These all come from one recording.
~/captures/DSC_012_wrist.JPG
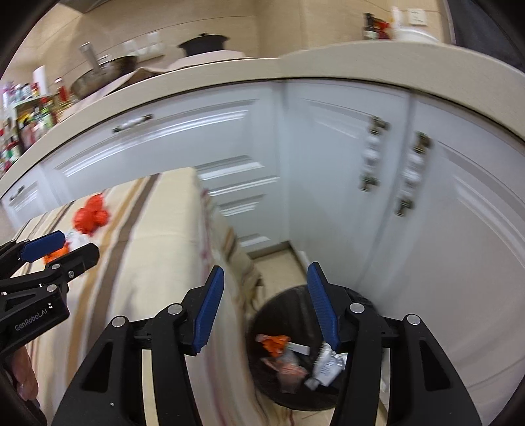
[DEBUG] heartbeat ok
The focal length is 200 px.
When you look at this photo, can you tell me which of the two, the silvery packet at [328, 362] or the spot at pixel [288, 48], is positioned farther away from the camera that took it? The spot at pixel [288, 48] is deeper.
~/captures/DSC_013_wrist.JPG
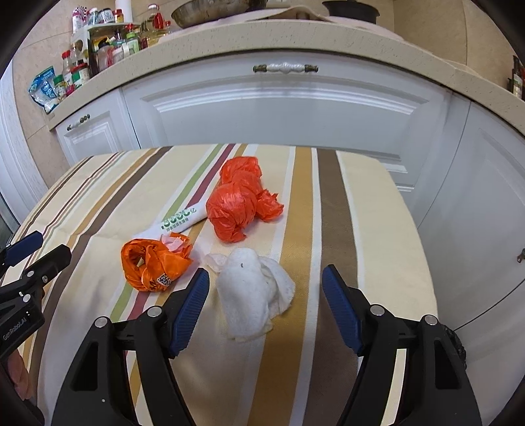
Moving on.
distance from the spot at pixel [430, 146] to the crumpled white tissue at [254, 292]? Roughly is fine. About 554 mm, straight-line.
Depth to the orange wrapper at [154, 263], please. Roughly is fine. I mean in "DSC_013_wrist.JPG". Approximately 124 mm.
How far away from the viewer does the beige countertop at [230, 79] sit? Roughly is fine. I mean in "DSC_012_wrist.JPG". About 406 mm from the camera.
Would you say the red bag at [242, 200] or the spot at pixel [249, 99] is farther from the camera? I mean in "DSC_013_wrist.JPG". The spot at pixel [249, 99] lies farther out.
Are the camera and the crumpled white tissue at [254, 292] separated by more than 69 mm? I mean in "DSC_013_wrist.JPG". Yes.
